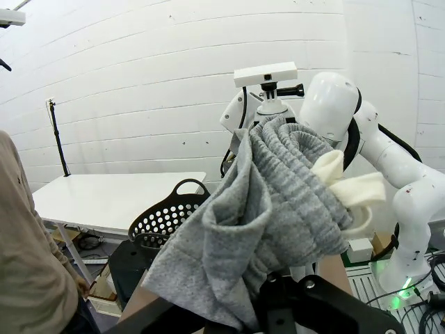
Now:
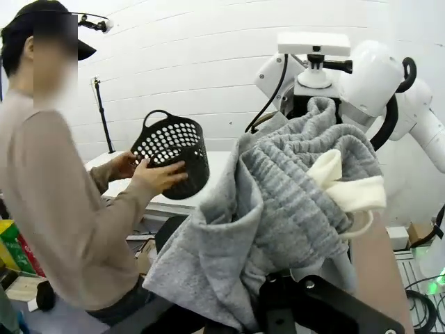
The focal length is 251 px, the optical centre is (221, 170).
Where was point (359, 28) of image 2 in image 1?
[313, 42]
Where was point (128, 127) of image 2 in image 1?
[84, 150]
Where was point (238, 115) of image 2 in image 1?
[191, 135]
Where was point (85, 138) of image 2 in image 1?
[44, 161]
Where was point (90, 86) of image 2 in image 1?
[45, 109]
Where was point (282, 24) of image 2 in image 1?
[233, 41]
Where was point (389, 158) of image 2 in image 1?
[347, 171]
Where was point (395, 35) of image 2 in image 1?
[350, 46]
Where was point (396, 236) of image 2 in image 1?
[360, 249]
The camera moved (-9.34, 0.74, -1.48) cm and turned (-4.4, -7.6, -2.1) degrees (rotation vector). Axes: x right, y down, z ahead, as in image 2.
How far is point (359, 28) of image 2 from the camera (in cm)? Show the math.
Match in image 1: (313, 42)
Lens distortion: too large to triangulate
Depth by eye ~ 132.0 cm
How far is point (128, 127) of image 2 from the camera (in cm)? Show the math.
Match in image 1: (84, 150)
Lens distortion: too large to triangulate
Depth by eye ~ 199.6 cm
